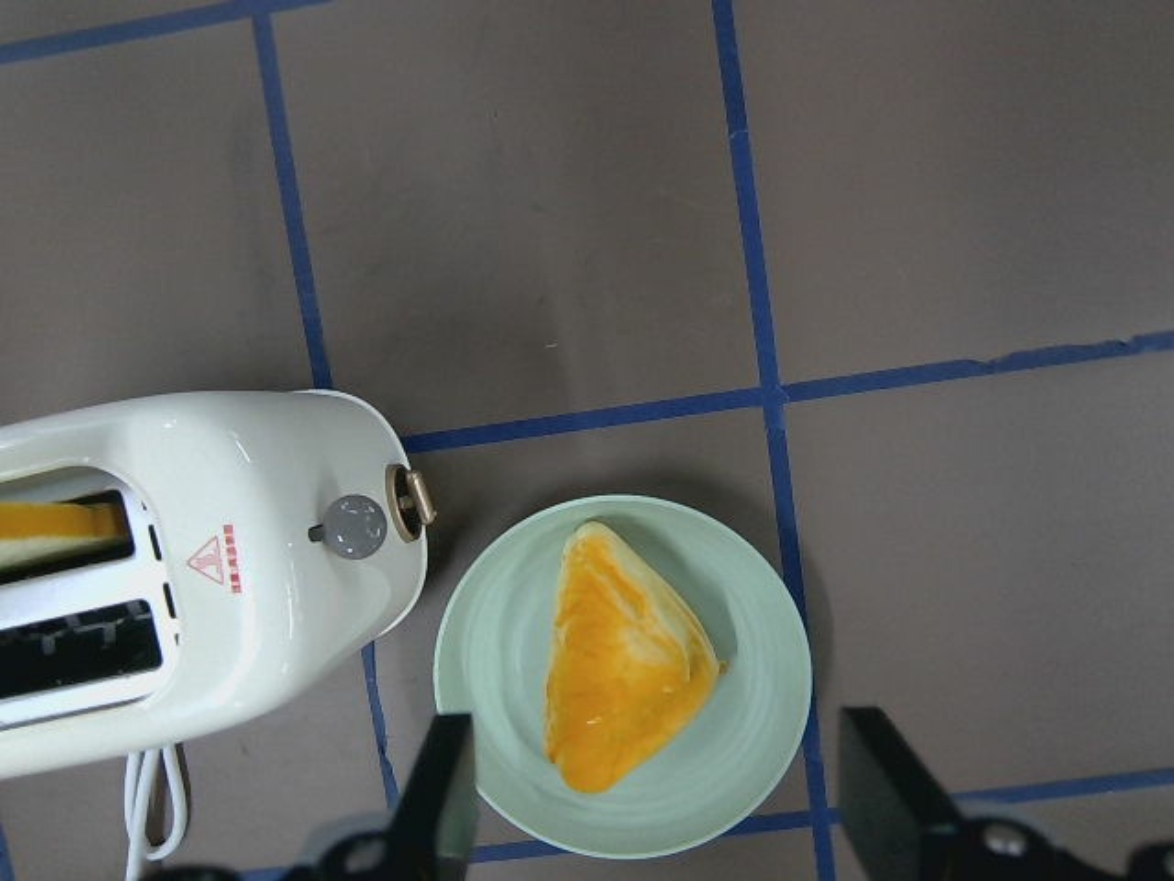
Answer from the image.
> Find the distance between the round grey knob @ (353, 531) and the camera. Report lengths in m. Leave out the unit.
0.321
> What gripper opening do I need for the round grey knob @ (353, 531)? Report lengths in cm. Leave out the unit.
2.4
